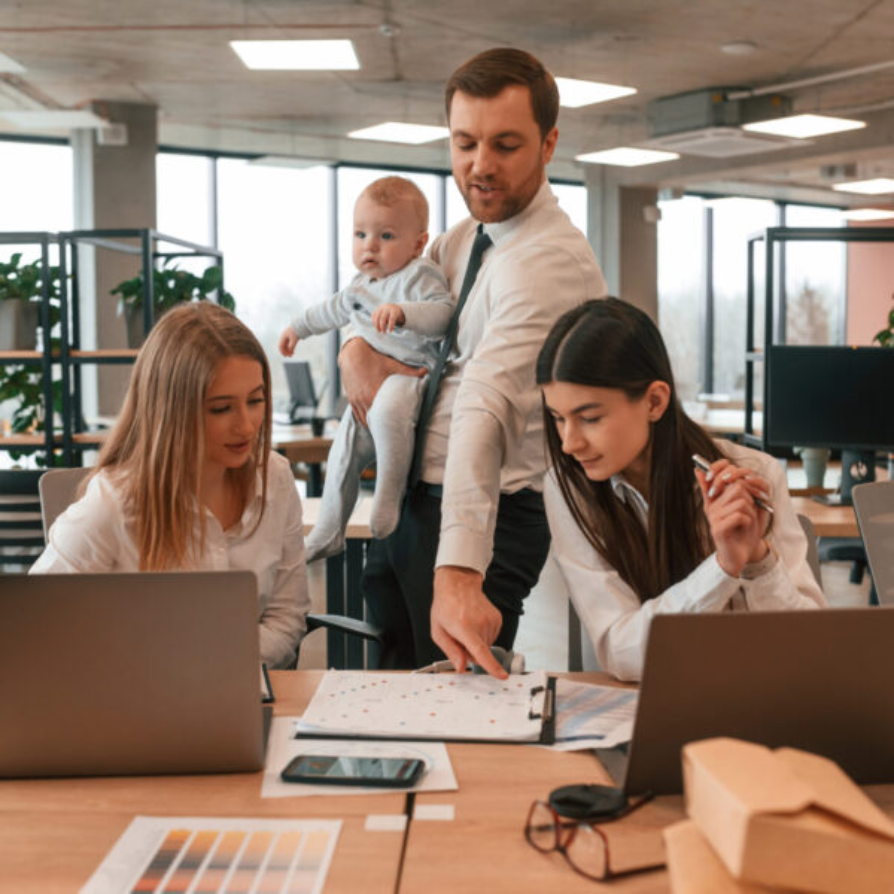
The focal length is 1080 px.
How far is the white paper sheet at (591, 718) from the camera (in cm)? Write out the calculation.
Opposite edges: (555, 712), (636, 712)
Physical span across the view: about 10.8 cm
Span in pixels = 636 - 555 = 81 px
Distance = focal length * physical span / span in pixels = 1080 * 10.8 / 81 = 144.0 cm
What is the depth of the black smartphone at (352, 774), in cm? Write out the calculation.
Opposite edges: (283, 769), (422, 774)
Physical span across the view: about 15.8 cm
Span in pixels = sqrt((422 - 283)^2 + (774 - 769)^2) = 139 px
Distance = focal length * physical span / span in pixels = 1080 * 15.8 / 139 = 122.8 cm
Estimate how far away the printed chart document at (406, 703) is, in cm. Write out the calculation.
Opposite edges: (307, 704), (544, 709)
Physical span across the view: about 31.4 cm
Span in pixels = sqrt((544 - 307)^2 + (709 - 704)^2) = 237 px
Distance = focal length * physical span / span in pixels = 1080 * 31.4 / 237 = 143.1 cm
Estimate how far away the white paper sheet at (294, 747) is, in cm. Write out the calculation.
Opposite edges: (265, 757), (447, 750)
Physical span across the view: about 21.8 cm
Span in pixels = sqrt((447 - 265)^2 + (757 - 750)^2) = 182 px
Distance = focal length * physical span / span in pixels = 1080 * 21.8 / 182 = 129.4 cm
